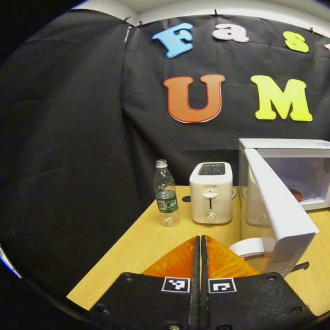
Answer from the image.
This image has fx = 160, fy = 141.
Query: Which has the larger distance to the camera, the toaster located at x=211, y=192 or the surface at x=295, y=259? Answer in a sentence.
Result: That would be the toaster located at x=211, y=192.
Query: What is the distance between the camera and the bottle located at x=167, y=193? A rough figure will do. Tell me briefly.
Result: 414 mm.
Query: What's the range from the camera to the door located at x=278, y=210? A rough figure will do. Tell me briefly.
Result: Depth: 95 mm.
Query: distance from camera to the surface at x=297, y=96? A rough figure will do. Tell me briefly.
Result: 537 mm, roughly.
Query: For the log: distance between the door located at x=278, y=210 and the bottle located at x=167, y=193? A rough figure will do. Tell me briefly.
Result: roughly 333 mm
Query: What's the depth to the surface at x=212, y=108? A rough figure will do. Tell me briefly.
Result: Close to 692 mm.
